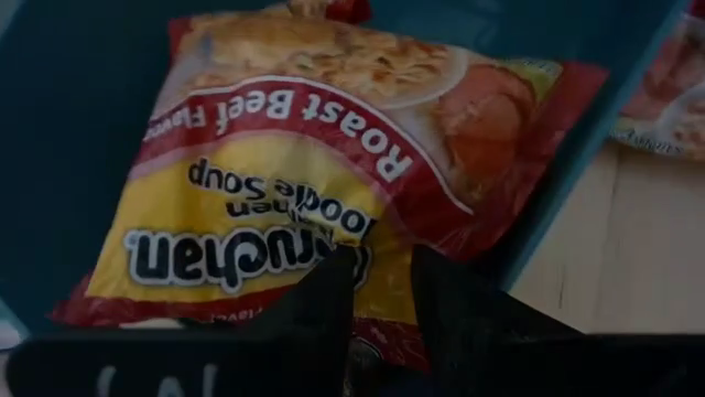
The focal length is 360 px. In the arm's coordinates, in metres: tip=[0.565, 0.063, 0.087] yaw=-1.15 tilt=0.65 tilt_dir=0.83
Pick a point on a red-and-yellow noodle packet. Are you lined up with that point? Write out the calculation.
Red-and-yellow noodle packet: pixel (285, 165)
Going straight down, the gripper lands at: (388, 264)
Offset right in the picture: about -0.024 m
Offset up in the picture: about 0.027 m
Picture right, in the arm's axes = (cos(yaw), sin(yaw)) = (cos(-1.15), sin(-1.15)) = (0.408, -0.913)
Picture up, in the arm's axes = (-sin(yaw), cos(yaw)) = (0.913, 0.408)
Move = offset right * picture right + offset up * picture up = -0.024 * (0.408, -0.913) + 0.027 * (0.913, 0.408) = (0.015, 0.033) m
Target = tip + move = (0.565, 0.063) + (0.015, 0.033) = (0.580, 0.096) m
Distance to move = sqrt(0.015^2 + 0.033^2) = 0.036 m
Lined up (within 0.02 m)? 0.036 >= 0.02, so no
